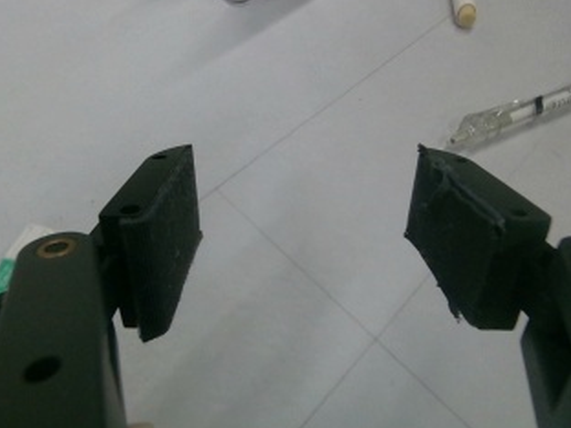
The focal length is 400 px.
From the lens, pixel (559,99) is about 22.0 centimeters away.
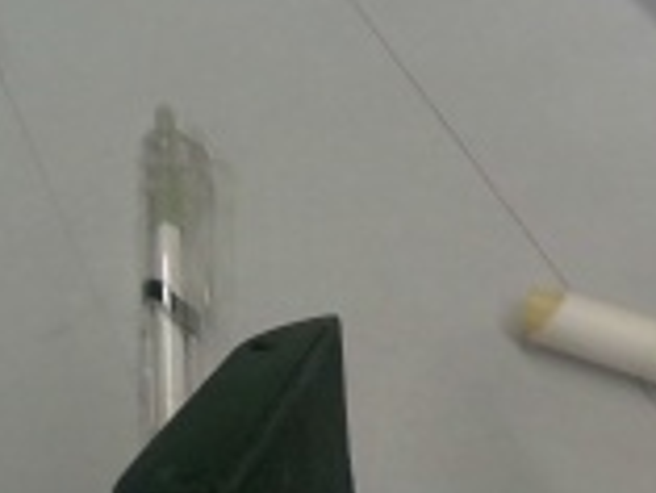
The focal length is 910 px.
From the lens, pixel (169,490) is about 7.0 centimeters away.
